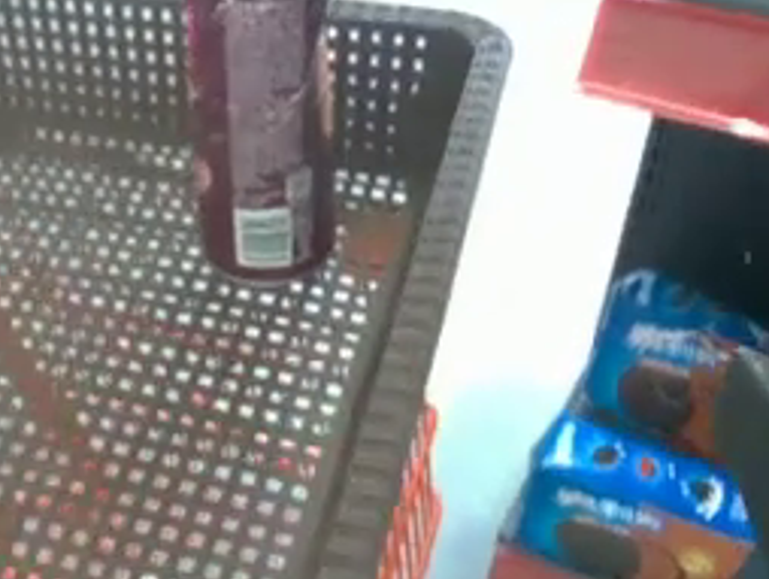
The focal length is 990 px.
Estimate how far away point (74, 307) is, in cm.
45.6
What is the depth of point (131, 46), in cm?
50.5
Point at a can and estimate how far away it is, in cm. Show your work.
Pixel: (270, 153)
Endpoints: (189, 78), (331, 78)
Apparent size = 331 - 189 = 142 px
Actual size ~ 5.4 cm
Distance = focal length * actual size / apparent size = 990 * 5.4 / 142 = 37.6 cm
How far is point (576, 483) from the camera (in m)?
0.62
